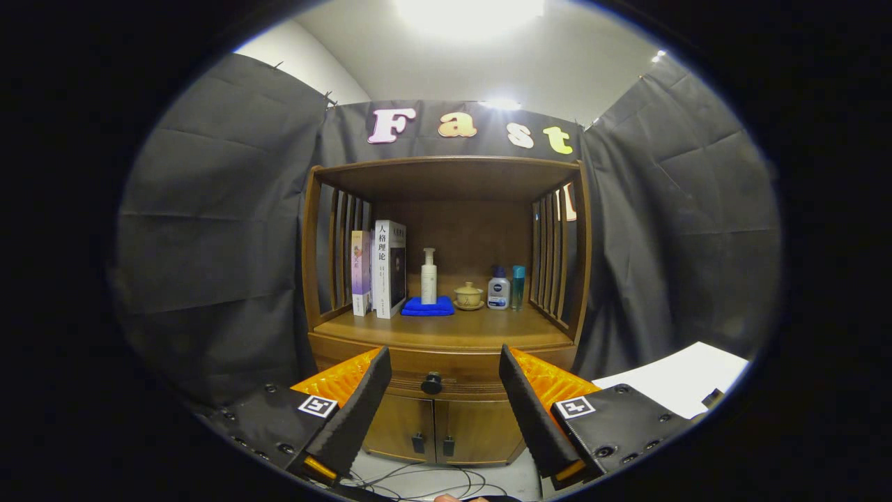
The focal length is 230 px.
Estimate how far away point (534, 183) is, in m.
0.480
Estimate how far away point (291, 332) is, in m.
0.787
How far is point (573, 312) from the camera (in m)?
0.372
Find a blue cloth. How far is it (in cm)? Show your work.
Position in the image: (413, 309)
Edge pixels: (403, 307), (452, 305)
Span in the image = √((452 − 403)² + (307 − 305)²) = 49 px
True span ≈ 12.6 cm
Depth = focal length × true span / span in the image = 230 × 12.6 / 49 = 59.1 cm
